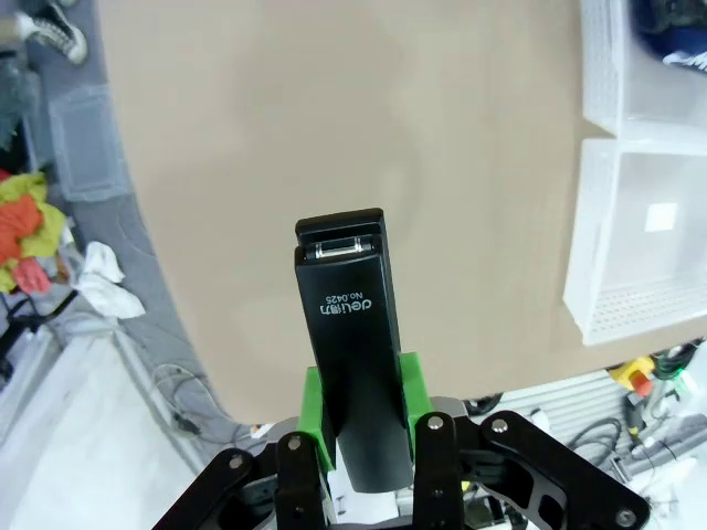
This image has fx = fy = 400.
Measure how much further back the spot at [595, 417] is relative to the spot at [252, 21]. (in mm)

483mm

Need depth of the spot at [381, 28] from the camera. (in mm)

288mm

What's the camera's distance to the spot at [113, 243] in mm?

1314mm

In this picture, how far from the camera is the spot at [147, 298] in mm?

1432mm

How far away does the spot at [574, 133] sit from the point where this was shot in mm?

336mm

Q: distance between the spot at [147, 298] and the spot at [62, 463] in mm?

729mm

